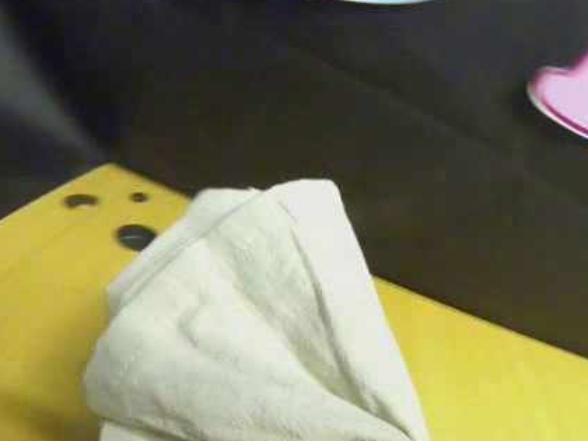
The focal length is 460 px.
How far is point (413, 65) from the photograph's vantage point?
0.315m

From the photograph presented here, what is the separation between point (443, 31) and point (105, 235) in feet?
1.370

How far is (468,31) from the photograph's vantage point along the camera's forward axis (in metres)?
0.287

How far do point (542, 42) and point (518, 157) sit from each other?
0.381 ft

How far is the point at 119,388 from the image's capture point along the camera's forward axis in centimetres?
11.5

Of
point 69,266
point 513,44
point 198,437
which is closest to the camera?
point 198,437

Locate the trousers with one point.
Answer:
(254, 345)

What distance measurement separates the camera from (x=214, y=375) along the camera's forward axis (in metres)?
0.118

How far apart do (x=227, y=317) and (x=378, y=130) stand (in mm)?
281

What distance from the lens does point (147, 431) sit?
0.117 meters

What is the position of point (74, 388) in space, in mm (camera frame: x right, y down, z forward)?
(-182, 136, 300)

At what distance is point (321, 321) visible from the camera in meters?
0.126

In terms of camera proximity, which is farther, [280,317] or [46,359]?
[46,359]

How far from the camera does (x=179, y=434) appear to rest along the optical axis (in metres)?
0.115

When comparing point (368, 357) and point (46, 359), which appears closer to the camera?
point (368, 357)

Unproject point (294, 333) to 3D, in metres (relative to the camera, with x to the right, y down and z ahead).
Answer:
(-0.001, 0.037, 0.128)

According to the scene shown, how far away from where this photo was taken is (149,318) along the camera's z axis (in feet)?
0.408

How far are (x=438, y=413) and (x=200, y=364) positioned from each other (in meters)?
0.367
